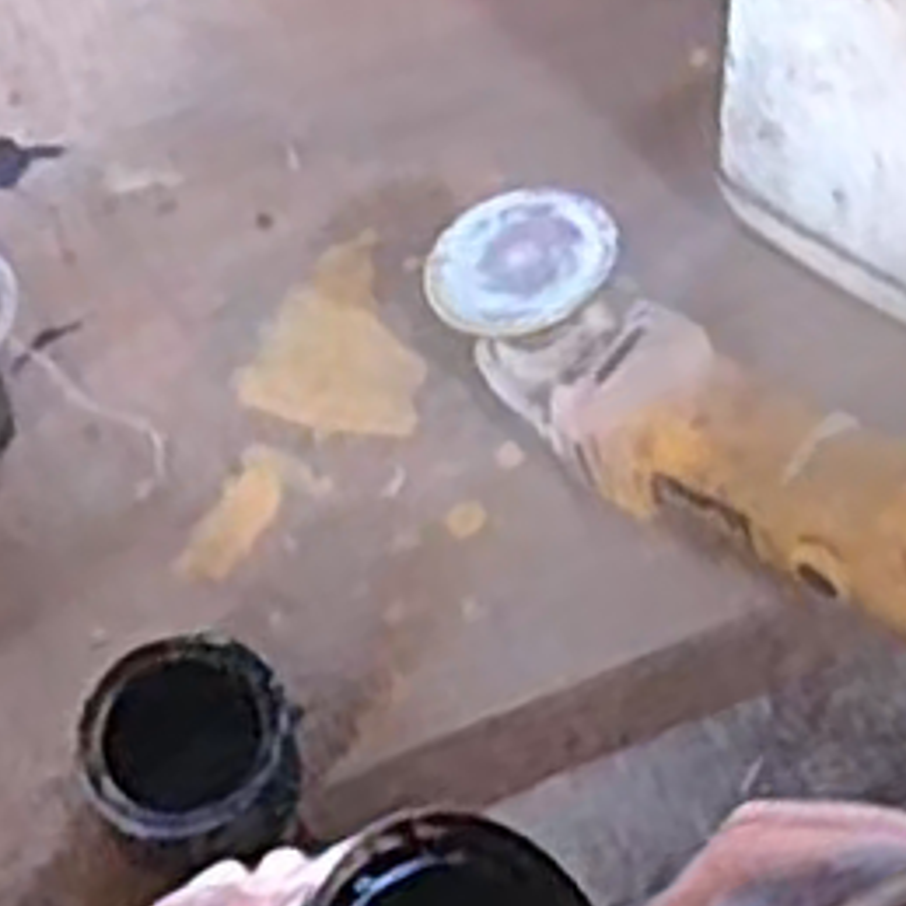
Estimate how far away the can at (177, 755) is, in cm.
72.7
